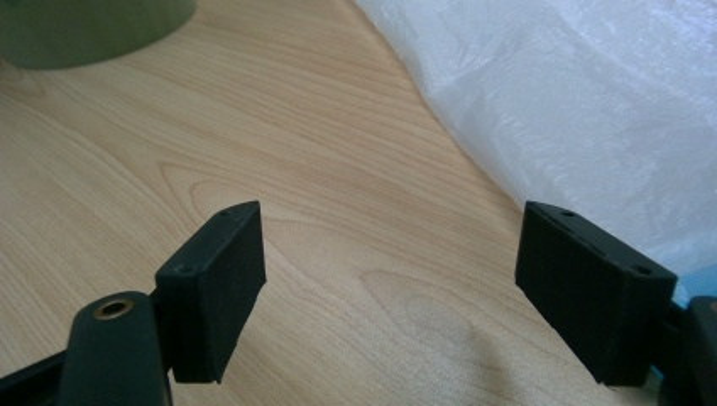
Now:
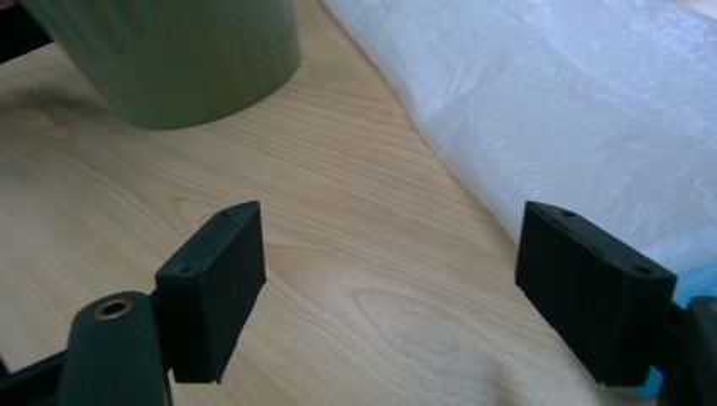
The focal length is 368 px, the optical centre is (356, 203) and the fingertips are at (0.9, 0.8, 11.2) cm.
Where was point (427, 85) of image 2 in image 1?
[438, 58]
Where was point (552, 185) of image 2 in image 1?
[577, 169]
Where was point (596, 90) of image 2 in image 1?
[615, 73]
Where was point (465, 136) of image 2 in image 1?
[482, 113]
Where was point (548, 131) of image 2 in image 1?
[570, 112]
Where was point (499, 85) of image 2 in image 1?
[517, 62]
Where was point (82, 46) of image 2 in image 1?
out of view
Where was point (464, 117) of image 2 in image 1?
[479, 94]
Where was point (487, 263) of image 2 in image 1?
[504, 247]
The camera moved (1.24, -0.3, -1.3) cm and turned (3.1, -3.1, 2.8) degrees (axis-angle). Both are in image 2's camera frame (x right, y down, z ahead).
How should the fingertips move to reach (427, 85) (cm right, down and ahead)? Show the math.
In image 1: (438, 58)
Lens distortion: small
With the camera's turn undone = (438, 58) rotated by (-3.1, 3.1, -2.8) degrees = (451, 75)
Disparity in x = 451 - 427 = 24 px
Pixels from centre = 451 - 356 = 95 px
Depth = (focal length * move right - pixels from centre * move ahead) / disparity = (368 * 1.24 - 95 * (-1.3)) / 24 = (456.32 - (-123.5)) / 24 = 579.82 / 24 = 24.2 cm
Right of the camera = (x - centre x) * depth / focal length = (427 - 356) * 24.2 / 368 = 4.7 cm
Down from the camera = (y - centre y) * depth / focal length = (85 - 203) * 24.2 / 368 = -7.8 cm
Offset = (right, down, depth) - fingertips = (4.7, -7.8, 24.2) - (0.9, 0.8, 11.2) = (3.8, -8.6, 13.0) cm
Between the fingers? no
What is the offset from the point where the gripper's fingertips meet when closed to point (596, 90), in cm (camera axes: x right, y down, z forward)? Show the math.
In image 1: (615, 73)
Lens distortion: small
With the camera's turn undone = (615, 73) rotated by (-3.1, 3.1, -2.8) degrees = (634, 77)
Disparity in x = 634 - 596 = 38 px
Pixels from centre = 634 - 356 = 278 px
Depth = (focal length * move right - pixels from centre * move ahead) / disparity = (368 * 1.24 - 278 * (-1.3)) / 38 = (456.32 - (-361.4)) / 38 = 817.72 / 38 = 21.5 cm
Right of the camera = (x - centre x) * depth / focal length = (596 - 356) * 21.5 / 368 = 14.0 cm
Down from the camera = (y - centre y) * depth / focal length = (90 - 203) * 21.5 / 368 = -6.6 cm
Offset = (right, down, depth) - fingertips = (14.0, -6.6, 21.5) - (0.9, 0.8, 11.2) = (13.1, -7.4, 10.3) cm
Between the fingers? no
